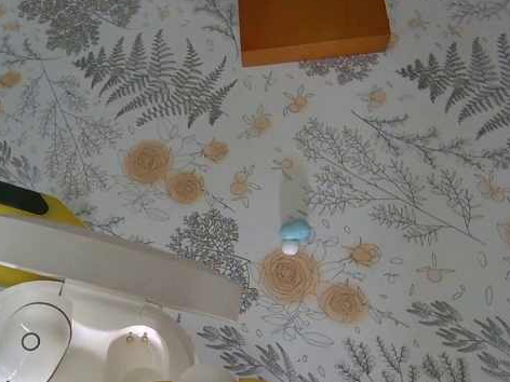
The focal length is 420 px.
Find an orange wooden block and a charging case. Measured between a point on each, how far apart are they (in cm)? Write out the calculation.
Orange wooden block: at (290, 22), depth ≈ 35.5 cm
Charging case: at (107, 281), depth ≈ 7.2 cm
Offset in the image plane ≈ 21.4 cm
Depth offset = 35.5 - 7.2 = 28.3 cm
Total distance = √(offset in the image plane² + depth offset²) = √(21.4² + 28.3²) = 35.5 cm
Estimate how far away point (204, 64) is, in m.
0.38
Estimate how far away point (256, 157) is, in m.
0.34
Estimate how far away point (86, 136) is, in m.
0.37
